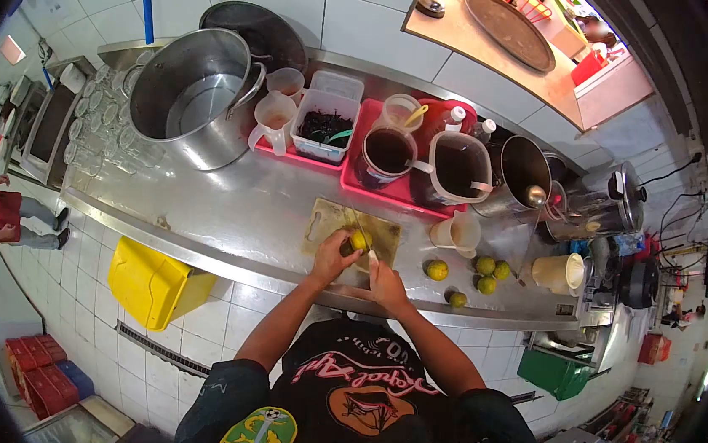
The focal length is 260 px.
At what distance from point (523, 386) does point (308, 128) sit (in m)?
2.435

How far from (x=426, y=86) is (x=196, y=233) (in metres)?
0.746

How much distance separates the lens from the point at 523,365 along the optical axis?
150.3cm

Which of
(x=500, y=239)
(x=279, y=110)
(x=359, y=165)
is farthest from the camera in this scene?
(x=500, y=239)

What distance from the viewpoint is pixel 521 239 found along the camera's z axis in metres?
0.754

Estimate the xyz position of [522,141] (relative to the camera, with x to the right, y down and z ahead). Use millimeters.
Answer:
(502, -234, 624)

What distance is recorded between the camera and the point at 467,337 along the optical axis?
1501 millimetres

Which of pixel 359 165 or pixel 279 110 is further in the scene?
pixel 359 165

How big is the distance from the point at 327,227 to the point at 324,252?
87 millimetres

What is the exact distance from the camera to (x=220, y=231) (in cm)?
63.3

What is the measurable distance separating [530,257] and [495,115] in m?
0.499

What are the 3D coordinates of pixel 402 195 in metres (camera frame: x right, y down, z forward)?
(0.135, -0.072, 0.709)

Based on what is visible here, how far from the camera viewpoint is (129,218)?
0.576 m

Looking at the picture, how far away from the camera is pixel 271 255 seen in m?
0.643

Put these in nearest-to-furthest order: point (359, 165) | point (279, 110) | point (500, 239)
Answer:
point (279, 110), point (359, 165), point (500, 239)

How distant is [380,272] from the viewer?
0.573 metres

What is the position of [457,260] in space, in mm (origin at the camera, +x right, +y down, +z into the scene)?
(318, 120, 744)

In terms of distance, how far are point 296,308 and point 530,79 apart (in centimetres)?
79.9

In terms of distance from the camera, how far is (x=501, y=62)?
0.477m

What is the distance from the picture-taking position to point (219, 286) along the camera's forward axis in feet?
4.420

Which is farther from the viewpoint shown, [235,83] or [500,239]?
[500,239]

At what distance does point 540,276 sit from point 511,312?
0.510ft

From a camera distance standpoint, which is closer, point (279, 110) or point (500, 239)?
point (279, 110)
